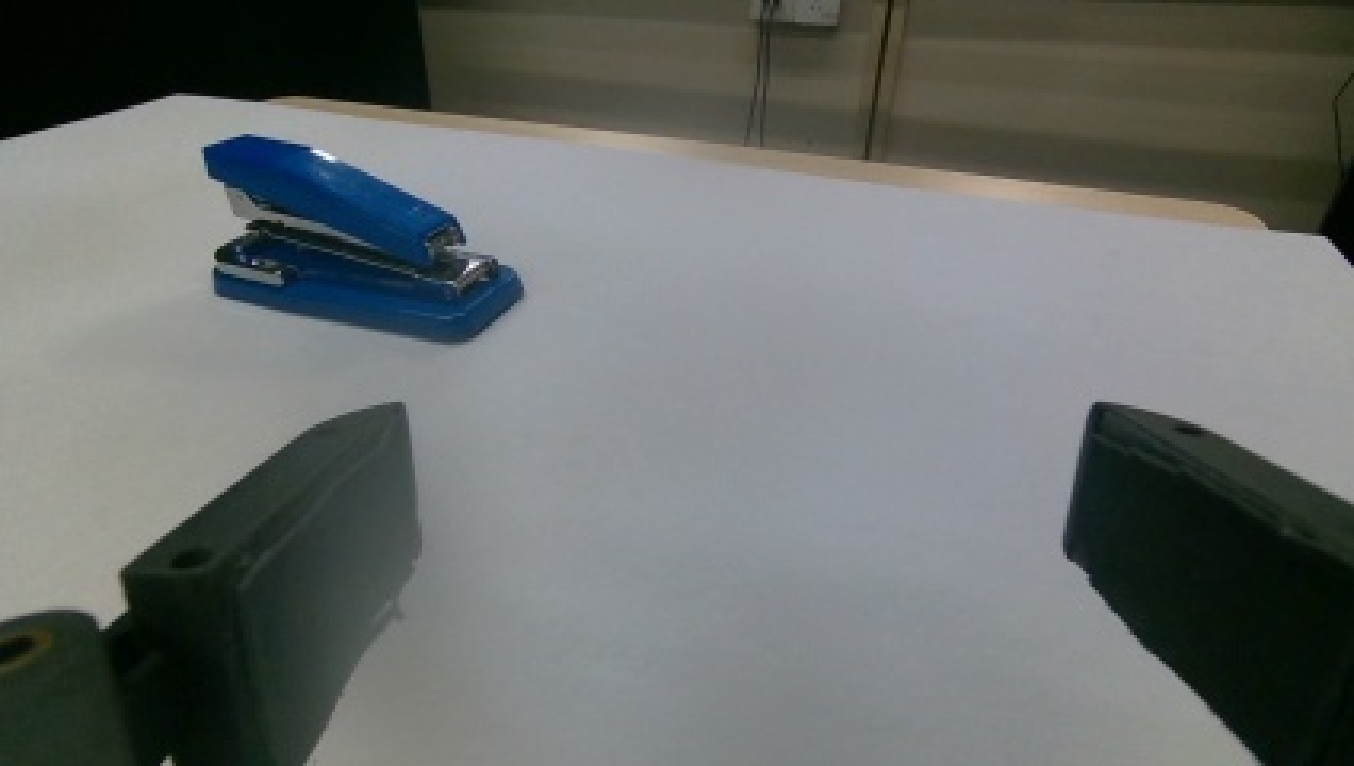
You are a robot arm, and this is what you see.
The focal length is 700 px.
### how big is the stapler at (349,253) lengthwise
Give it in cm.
13 cm.

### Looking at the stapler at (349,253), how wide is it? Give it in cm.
6 cm.

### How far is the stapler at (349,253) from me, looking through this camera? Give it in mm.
277 mm.

